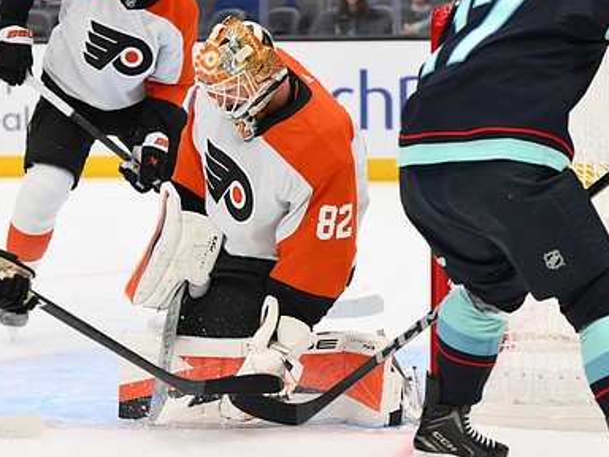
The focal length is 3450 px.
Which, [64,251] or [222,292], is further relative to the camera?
[64,251]

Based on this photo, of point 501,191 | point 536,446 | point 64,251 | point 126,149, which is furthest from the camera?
point 64,251

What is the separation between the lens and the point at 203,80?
6.67 meters

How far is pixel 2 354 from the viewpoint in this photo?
335 inches

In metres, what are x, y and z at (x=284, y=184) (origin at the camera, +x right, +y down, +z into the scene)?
(-0.04, -0.09, 6.78)

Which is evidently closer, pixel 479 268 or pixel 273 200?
pixel 479 268

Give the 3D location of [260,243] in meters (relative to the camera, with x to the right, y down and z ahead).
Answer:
(-0.09, 0.03, 7.13)

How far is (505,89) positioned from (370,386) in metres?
1.57

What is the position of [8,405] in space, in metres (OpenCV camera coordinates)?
(-0.63, 0.38, 7.34)

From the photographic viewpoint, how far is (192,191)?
23.8ft

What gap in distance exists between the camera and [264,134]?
6.84 meters

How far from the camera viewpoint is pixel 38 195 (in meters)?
9.08

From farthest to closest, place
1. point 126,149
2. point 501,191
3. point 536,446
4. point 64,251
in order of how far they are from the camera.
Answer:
point 64,251 > point 126,149 > point 536,446 > point 501,191

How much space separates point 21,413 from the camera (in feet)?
23.3

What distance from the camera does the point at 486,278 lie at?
18.7 feet

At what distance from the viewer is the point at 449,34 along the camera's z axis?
5.71 meters

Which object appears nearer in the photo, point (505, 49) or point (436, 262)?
point (505, 49)

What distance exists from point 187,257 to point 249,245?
6.0 inches

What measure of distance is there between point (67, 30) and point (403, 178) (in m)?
3.69

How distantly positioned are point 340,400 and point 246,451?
0.39m

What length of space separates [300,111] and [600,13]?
167cm

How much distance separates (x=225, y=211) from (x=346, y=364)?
0.44 m

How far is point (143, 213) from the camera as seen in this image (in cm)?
1413
